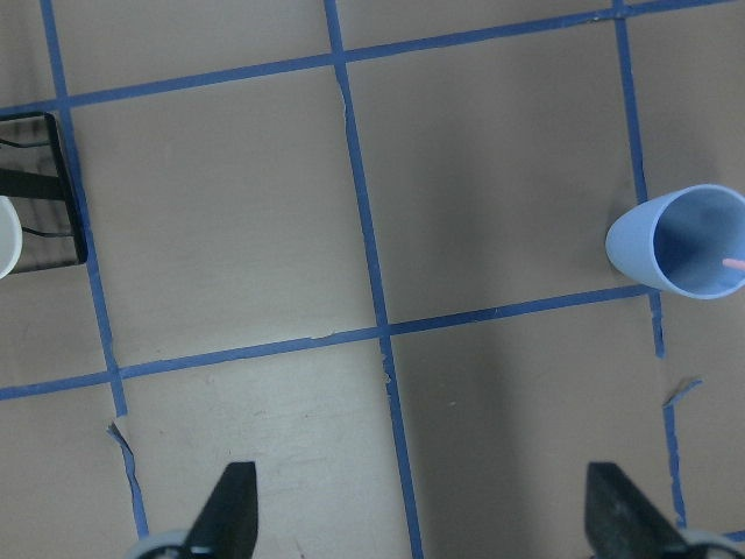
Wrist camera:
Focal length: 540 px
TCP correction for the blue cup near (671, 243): right 9.6 in, then up 2.2 in
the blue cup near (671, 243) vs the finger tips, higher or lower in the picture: higher
